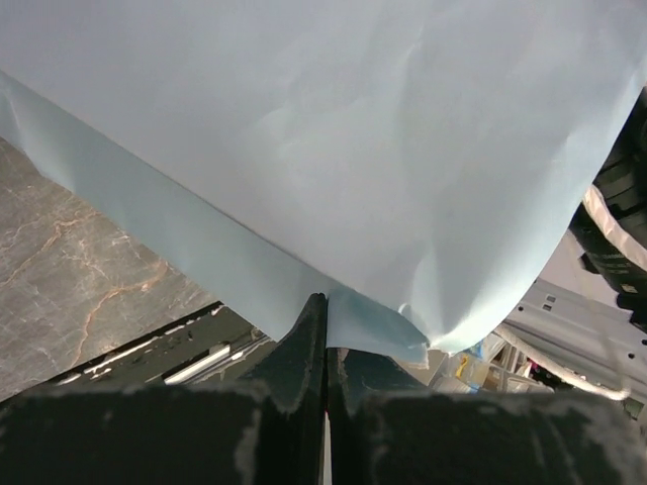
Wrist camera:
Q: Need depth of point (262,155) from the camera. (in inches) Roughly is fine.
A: ~6 in
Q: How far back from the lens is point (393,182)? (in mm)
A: ~132 mm
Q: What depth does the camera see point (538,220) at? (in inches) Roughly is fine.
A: ~5 in
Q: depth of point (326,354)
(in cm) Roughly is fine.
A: ~9 cm
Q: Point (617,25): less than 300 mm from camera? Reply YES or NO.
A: YES
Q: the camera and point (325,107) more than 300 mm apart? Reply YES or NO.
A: NO
